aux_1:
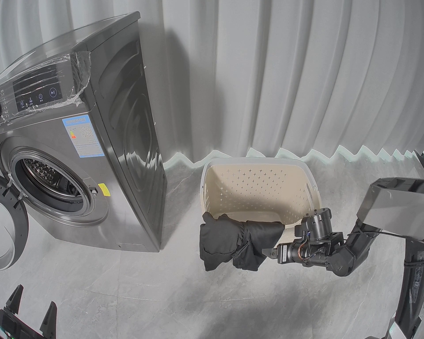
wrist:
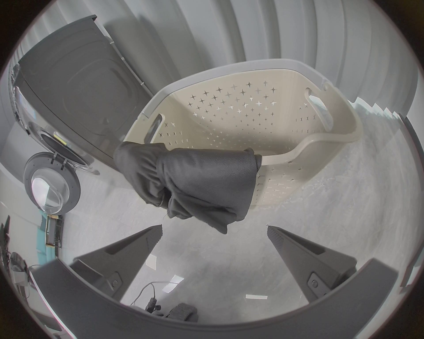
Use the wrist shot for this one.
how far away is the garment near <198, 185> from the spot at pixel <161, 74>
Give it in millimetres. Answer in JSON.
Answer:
{"estimate_mm": 699}
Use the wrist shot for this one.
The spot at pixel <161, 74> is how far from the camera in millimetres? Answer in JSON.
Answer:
{"estimate_mm": 494}
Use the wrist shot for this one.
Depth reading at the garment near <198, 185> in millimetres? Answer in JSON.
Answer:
{"estimate_mm": 146}
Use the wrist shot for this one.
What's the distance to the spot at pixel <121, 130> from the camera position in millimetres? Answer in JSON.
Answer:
{"estimate_mm": 346}
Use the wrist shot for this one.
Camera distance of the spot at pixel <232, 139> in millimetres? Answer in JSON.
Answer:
{"estimate_mm": 447}
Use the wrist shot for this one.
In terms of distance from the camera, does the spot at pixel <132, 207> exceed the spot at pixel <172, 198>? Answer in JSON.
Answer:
{"estimate": true}
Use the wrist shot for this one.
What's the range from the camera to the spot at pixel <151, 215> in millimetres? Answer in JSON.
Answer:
{"estimate_mm": 514}
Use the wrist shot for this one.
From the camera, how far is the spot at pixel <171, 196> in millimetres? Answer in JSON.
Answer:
{"estimate_mm": 163}
